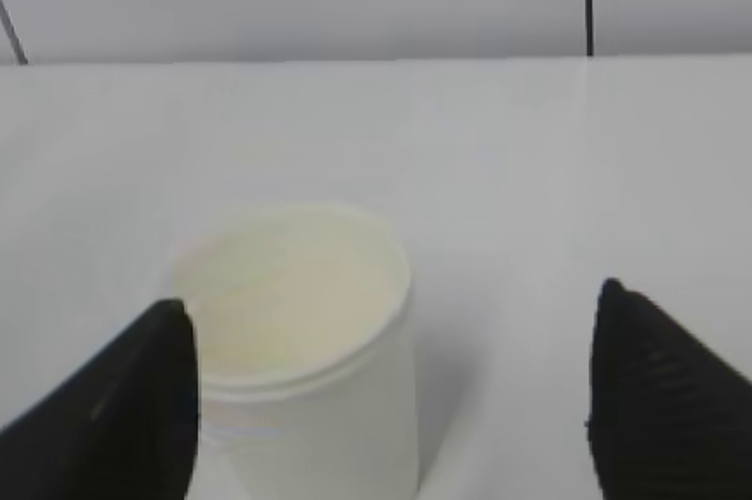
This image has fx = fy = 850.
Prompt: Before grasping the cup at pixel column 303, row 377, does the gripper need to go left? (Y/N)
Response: Y.

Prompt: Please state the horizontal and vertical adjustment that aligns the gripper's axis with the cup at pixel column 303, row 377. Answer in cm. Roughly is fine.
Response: 2 centimetres left / 6 centimetres down.

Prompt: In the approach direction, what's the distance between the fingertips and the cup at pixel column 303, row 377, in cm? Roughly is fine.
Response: About 7 centimetres.

